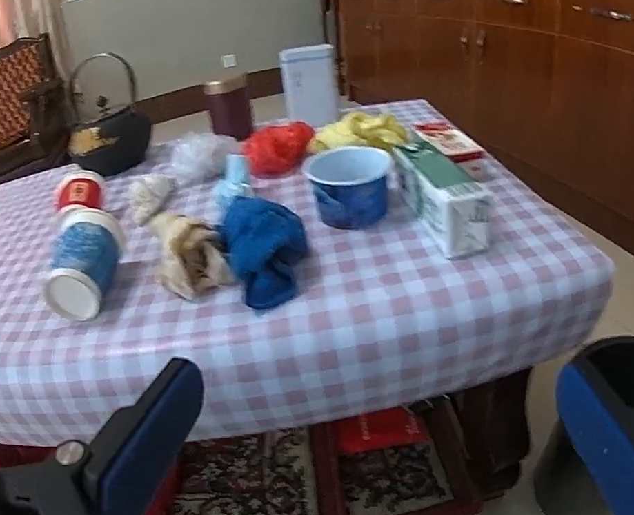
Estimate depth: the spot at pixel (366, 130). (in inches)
18.2in

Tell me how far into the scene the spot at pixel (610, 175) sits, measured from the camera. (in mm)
935mm

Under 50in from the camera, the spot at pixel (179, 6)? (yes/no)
no

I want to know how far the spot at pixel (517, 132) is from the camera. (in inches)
48.9in

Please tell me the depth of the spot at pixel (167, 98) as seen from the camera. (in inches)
100.5in

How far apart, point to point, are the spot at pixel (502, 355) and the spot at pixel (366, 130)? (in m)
0.286m

